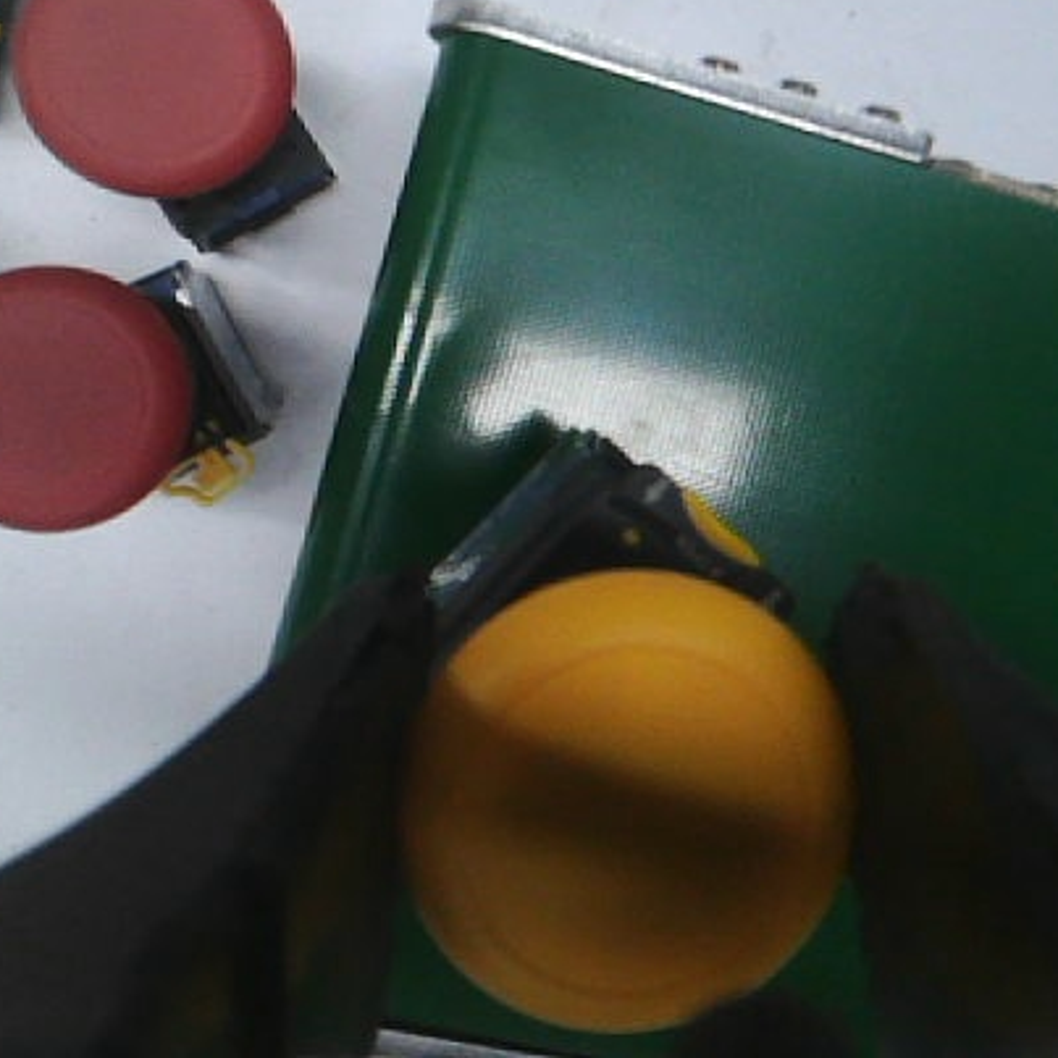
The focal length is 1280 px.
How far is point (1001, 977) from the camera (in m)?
0.086
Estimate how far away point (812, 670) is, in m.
0.118
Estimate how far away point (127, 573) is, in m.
0.255
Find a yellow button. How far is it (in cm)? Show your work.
Location: (628, 807)
Endpoints: (408, 778), (849, 824)
Span in pixels = √((849 − 408)² + (824 − 778)²) = 443 px
Actual span ≈ 3.9 cm
Distance from the camera = focal length × actual span ÷ span in pixels = 1280 × 3.9 ÷ 443 = 11.3 cm
